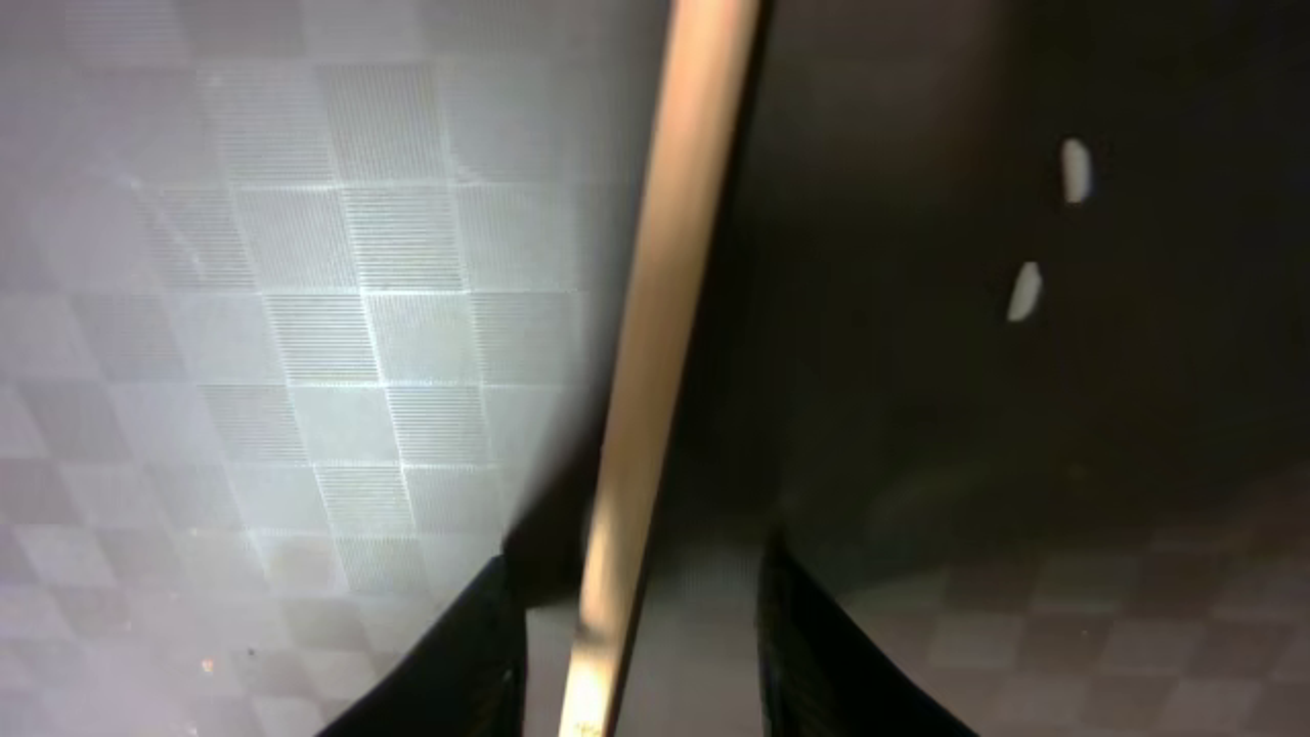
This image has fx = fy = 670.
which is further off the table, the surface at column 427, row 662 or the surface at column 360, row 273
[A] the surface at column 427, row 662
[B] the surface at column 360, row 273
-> A
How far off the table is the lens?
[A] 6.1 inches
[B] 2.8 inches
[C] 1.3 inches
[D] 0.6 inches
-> B
